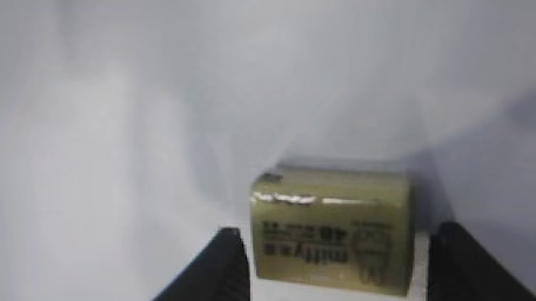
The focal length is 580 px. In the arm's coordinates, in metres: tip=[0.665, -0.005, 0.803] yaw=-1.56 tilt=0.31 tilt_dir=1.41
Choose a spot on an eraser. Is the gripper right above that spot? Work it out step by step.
Eraser: at (332, 231)
Going straight down, the gripper lands at: (336, 242)
Error right in the picture ≈ 0.002 m
Error up in the picture ≈ 0.011 m
Picture right, in the arm's axes = (cos(yaw), sin(yaw)) = (cos(-1.56), sin(-1.56)) = (0.011, -1.000)
Picture up, in the arm's axes = (-sin(yaw), cos(yaw)) = (1.000, 0.011)
Move = error right × picture right + error up × picture up = 0.002 × (0.011, -1.000) + 0.011 × (1.000, 0.011) = (0.011, -0.002) m
Target = tip + move = (0.665, -0.005) + (0.011, -0.002) = (0.676, -0.007) m
Length of the move = √(0.011² + (-0.002)²) = 0.011 m
Lined up (within 0.02 m)? 0.011 < 0.02, so yes
